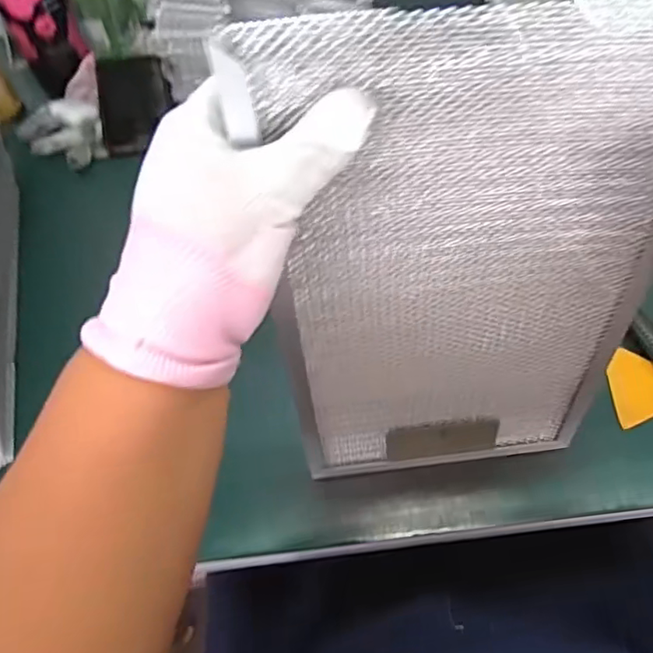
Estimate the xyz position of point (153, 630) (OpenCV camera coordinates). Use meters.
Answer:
(-0.075, 0.135, 0.260)

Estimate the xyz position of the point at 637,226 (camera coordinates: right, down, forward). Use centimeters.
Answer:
(15.4, -4.9, 27.6)

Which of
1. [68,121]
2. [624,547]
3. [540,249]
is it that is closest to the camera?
[540,249]

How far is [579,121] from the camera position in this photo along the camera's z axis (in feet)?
0.786

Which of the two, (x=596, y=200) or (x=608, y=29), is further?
(x=596, y=200)

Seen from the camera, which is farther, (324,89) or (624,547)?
(624,547)

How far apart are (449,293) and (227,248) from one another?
143 millimetres

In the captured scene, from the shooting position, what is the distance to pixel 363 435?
426mm

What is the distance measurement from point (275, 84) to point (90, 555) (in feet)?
0.636

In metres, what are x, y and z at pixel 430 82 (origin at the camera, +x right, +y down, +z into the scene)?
(0.041, -0.095, 0.227)

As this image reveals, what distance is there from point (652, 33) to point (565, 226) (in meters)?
0.093

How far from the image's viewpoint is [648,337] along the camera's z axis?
478 mm

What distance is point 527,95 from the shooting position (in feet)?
0.761

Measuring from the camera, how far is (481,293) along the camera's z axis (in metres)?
0.317

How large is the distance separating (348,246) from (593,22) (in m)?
0.136

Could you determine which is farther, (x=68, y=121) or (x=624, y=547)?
(x=68, y=121)

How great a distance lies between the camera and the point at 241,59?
0.210m

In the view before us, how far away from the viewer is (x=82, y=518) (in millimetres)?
229

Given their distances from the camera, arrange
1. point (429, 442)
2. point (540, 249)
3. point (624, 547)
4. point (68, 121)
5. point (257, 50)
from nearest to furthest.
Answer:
point (257, 50) < point (540, 249) < point (429, 442) < point (624, 547) < point (68, 121)

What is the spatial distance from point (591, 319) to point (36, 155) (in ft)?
2.012

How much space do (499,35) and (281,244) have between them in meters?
0.112

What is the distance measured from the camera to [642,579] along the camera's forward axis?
481 mm

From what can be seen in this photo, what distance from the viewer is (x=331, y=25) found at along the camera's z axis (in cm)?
20.9
